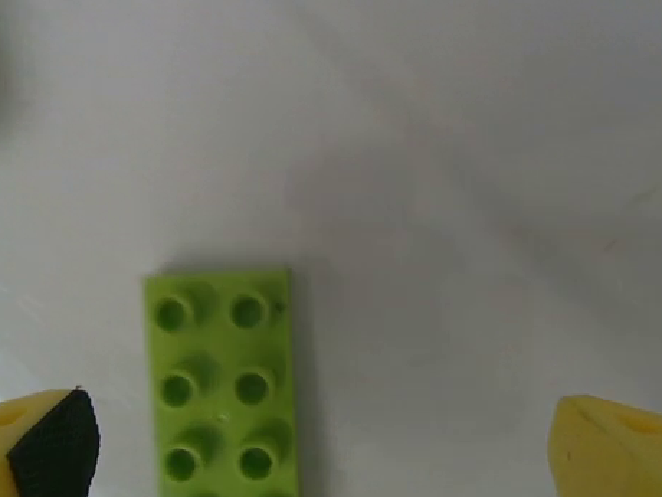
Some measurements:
1. Estimate depth: the long green brick @ x=222, y=411. [m]
0.123 m
2. Estimate depth: the spot at pixel x=635, y=52. [m]
0.121 m
3. Estimate depth: the spot at pixel x=472, y=18. [m]
0.121 m
4. Estimate depth: the spot at pixel x=58, y=236. [m]
0.129 m
5. Estimate depth: the spot at pixel x=471, y=25. [m]
0.121 m
6. Estimate depth: the spot at pixel x=563, y=314. [m]
0.128 m
7. How far off is the spot at pixel x=462, y=320 from whoever took this picture? [m]
0.129 m
